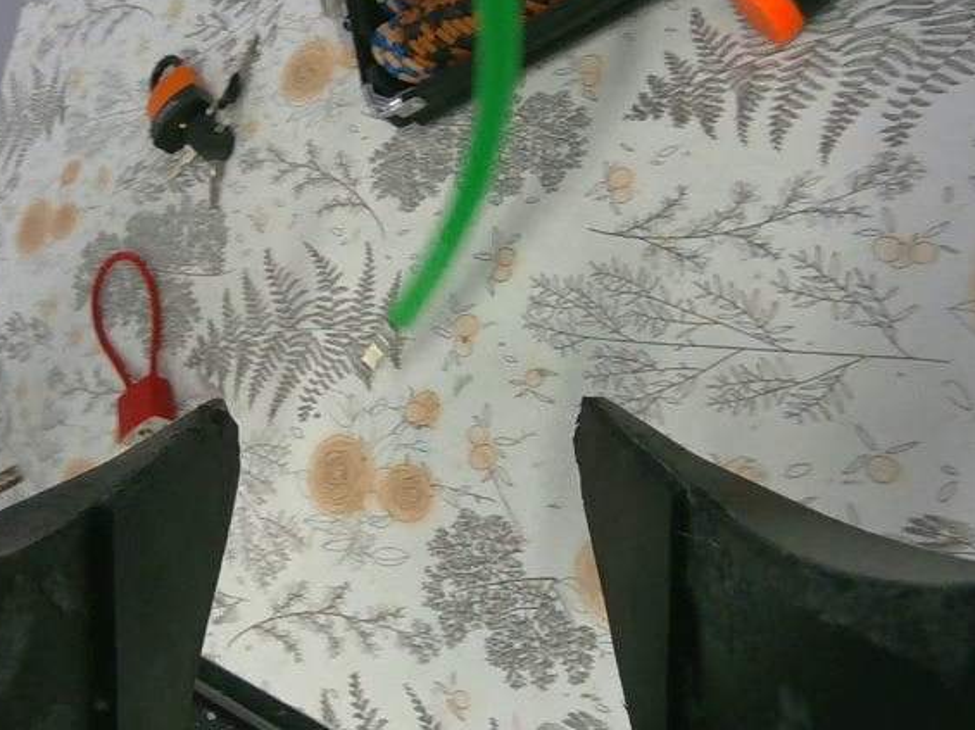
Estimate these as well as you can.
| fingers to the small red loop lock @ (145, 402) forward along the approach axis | 16 centimeters |
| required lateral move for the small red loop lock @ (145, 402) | left |
